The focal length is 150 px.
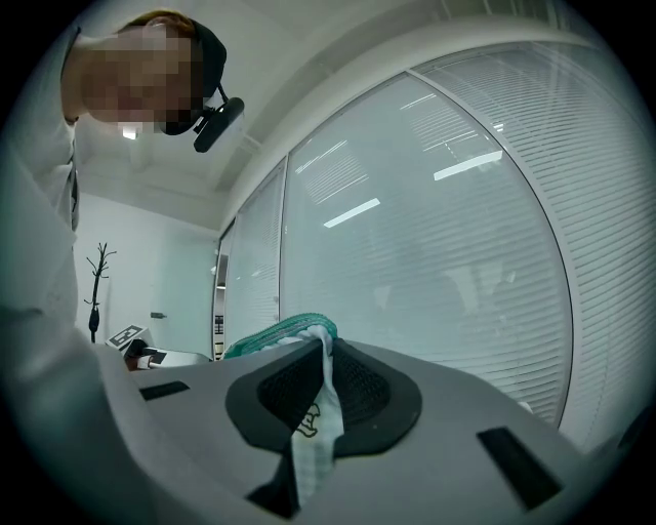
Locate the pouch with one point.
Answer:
(305, 436)

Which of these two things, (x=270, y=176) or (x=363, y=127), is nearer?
(x=363, y=127)

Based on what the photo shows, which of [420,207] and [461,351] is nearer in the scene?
[461,351]

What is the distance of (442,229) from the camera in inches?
14.80

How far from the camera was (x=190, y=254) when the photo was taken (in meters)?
1.92

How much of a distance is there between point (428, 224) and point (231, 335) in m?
1.65

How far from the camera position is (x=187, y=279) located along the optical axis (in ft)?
5.97

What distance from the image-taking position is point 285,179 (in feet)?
3.39

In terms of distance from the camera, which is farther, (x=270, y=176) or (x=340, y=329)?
(x=270, y=176)

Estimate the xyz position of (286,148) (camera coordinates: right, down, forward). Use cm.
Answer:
(-38.4, -102.9, 116.8)

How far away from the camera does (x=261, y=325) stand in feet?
2.87

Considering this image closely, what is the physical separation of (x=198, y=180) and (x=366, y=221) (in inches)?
131.81

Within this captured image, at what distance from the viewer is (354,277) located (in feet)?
1.79

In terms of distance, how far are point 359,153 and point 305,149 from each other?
0.56 metres

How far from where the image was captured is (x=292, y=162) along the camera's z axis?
41.37 inches

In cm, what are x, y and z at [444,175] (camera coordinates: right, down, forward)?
(35.7, -27.3, 37.9)

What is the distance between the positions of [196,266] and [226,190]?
1600 mm

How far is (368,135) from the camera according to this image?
2.000 ft
